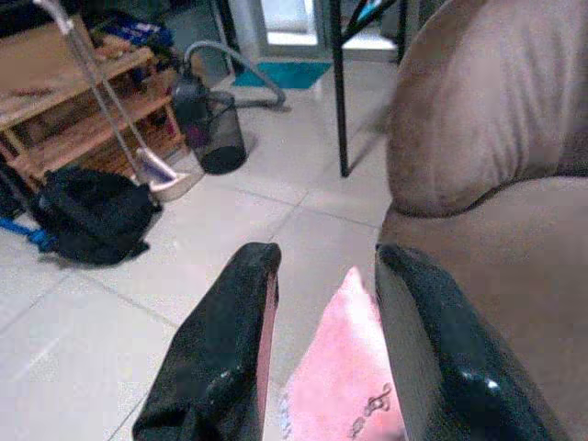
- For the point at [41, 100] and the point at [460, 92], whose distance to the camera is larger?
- the point at [41, 100]
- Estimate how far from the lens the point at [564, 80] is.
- 58.8 cm
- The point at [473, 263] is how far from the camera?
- 54.1 cm
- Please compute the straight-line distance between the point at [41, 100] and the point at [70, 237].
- 41.4 cm
